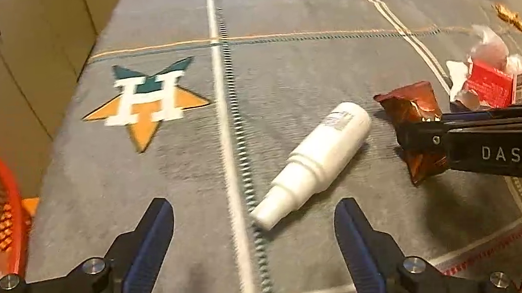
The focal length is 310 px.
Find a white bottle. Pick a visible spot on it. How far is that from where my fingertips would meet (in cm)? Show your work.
Where the fingertips would meet: pixel (254, 203), depth ≈ 13.1 cm
White bottle: pixel (315, 163), depth ≈ 16.8 cm
Ahead = object depth - fingertip depth = 16.8 - 13.1 = 3.7 cm
Right of the fingertips ≈ 3.4 cm
Down from the fingertips ≈ -1.2 cm
Total distance = √(ahead² + right² + down²) = √(3.7² + 3.4² + (-1.2)²) = 5.2 cm
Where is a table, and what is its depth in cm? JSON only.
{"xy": [308, 30], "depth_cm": 31.0}
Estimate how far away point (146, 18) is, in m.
0.333
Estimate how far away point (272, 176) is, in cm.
19.1
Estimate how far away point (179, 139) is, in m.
0.211
